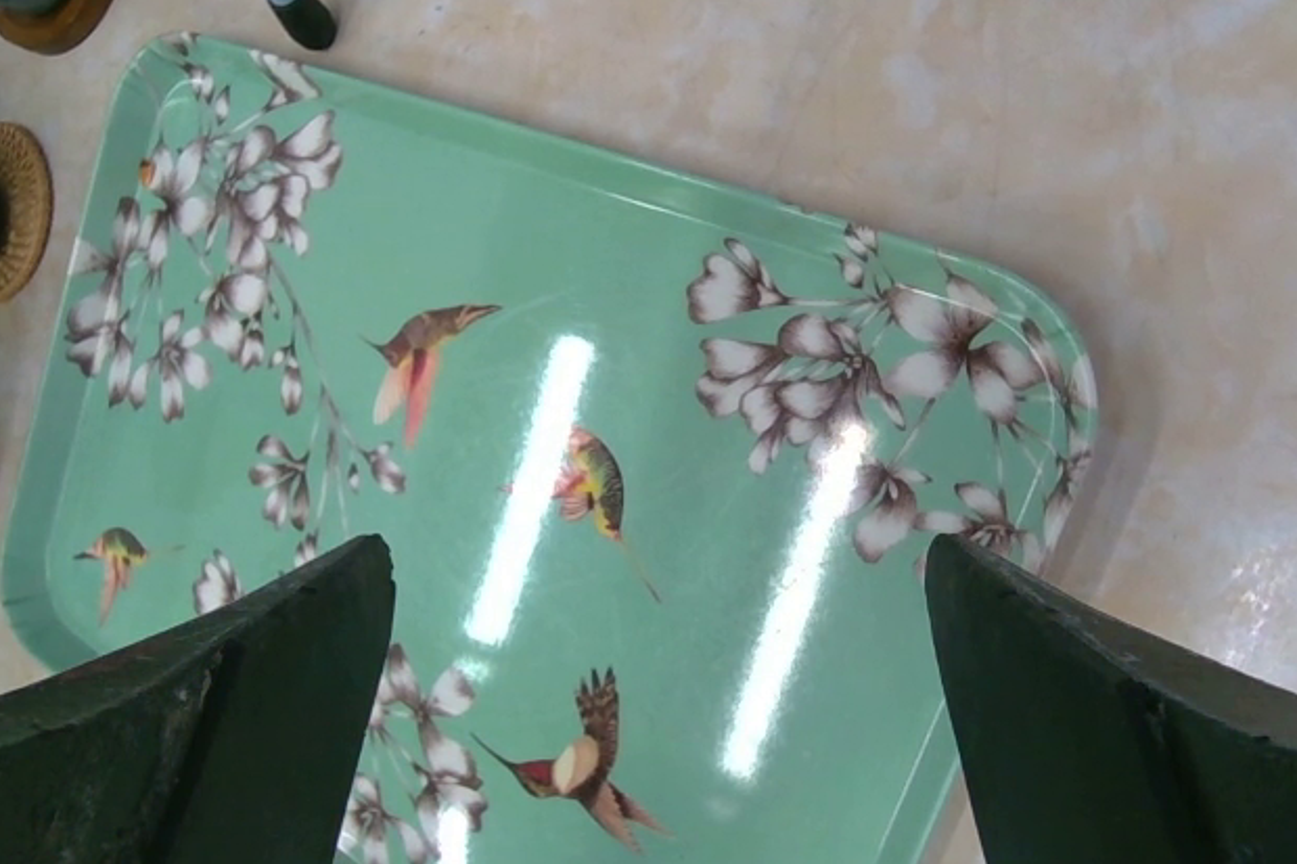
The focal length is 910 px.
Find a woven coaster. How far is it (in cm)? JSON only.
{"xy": [5, 185], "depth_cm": 47.9}
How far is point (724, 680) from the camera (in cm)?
29.7
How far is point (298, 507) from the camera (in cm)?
38.0
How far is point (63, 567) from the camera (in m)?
0.453
